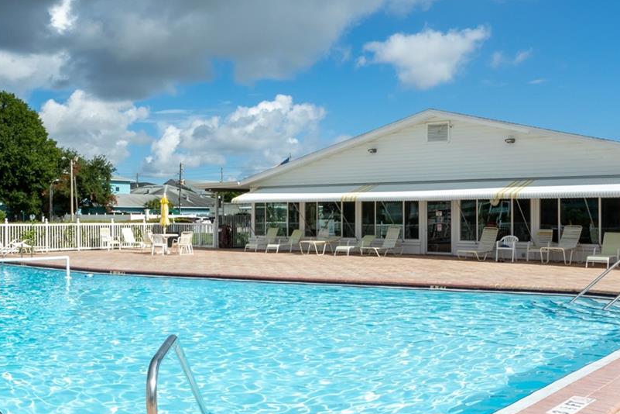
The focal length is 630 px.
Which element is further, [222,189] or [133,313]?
[222,189]

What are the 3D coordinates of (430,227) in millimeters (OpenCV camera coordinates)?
(4500, 785, 24943)

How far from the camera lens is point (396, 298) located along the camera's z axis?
14.0 metres

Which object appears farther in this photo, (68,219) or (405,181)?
(68,219)

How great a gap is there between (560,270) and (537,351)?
10.0 meters

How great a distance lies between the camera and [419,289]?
14.9 meters

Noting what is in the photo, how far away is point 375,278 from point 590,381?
9920 mm

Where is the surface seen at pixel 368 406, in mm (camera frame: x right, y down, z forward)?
(623, 2218, 7172)

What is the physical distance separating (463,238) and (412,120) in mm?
4822

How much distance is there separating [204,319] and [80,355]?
10.4 feet

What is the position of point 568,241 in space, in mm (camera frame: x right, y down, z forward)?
(8342, 1128, 21965)

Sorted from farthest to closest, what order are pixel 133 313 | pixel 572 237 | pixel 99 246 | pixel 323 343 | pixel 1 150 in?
pixel 1 150
pixel 99 246
pixel 572 237
pixel 133 313
pixel 323 343

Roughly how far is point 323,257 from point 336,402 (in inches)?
629

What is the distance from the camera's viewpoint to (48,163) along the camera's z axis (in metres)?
49.5

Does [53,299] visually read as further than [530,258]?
No

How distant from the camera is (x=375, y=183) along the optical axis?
1022 inches

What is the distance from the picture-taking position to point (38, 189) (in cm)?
4917

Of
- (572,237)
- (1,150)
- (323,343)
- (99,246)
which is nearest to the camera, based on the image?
(323,343)

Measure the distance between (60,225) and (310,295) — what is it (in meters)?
15.3

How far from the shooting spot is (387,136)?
25.7 m

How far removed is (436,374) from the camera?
849 centimetres

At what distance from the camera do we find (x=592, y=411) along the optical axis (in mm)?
5157

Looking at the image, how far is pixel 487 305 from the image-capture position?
13335mm
